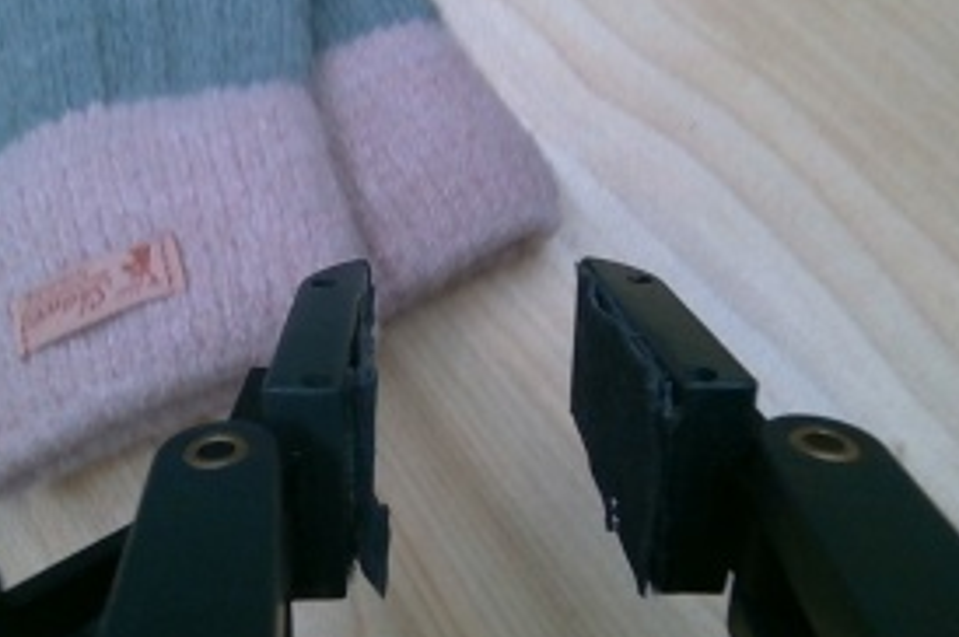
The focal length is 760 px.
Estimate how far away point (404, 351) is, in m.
0.151
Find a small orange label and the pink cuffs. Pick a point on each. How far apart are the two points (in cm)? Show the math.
Small orange label: pixel (96, 292), depth ≈ 13.2 cm
Pink cuffs: pixel (141, 113), depth ≈ 14.4 cm
Offset across the image ≈ 3.4 cm
Depth offset = 14.4 - 13.2 = 1.2 cm
Distance = √(offset across the image² + depth offset²) = √(3.4² + 1.2²) = 3.6 cm
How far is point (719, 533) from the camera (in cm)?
7.5
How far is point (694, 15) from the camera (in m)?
0.173
